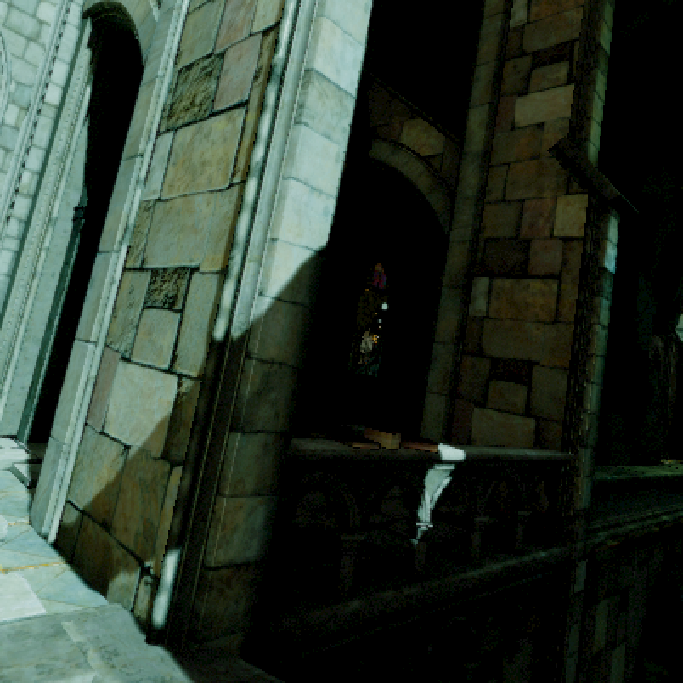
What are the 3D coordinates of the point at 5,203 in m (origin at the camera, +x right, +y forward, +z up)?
(-4.84, 7.70, 2.03)

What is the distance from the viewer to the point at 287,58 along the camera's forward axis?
148 inches

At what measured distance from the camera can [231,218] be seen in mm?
3870

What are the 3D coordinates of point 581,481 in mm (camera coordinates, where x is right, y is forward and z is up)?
(3303, 7732, -1867)

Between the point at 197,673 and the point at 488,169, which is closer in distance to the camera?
the point at 197,673

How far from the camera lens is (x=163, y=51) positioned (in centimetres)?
513

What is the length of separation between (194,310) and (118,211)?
1889 millimetres

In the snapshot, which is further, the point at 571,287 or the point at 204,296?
the point at 571,287

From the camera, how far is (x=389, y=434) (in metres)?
4.89

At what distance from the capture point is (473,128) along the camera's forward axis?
373 inches

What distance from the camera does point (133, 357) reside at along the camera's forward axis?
15.0 feet

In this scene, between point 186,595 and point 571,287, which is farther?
point 571,287

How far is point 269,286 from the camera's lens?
3.65 meters

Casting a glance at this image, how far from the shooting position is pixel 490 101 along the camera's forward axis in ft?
30.6

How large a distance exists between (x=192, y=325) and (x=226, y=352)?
509 mm

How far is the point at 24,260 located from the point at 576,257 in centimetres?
801

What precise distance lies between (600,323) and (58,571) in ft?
23.4

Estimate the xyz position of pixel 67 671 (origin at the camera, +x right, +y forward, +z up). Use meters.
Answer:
(-1.47, 3.19, -1.74)

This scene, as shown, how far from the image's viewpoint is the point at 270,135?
3.74m

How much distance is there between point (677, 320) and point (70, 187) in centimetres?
1805

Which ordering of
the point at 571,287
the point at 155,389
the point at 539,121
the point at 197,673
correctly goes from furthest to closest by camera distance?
the point at 539,121 → the point at 571,287 → the point at 155,389 → the point at 197,673

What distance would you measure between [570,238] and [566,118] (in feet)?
6.73

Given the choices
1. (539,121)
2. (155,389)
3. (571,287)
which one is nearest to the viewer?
(155,389)
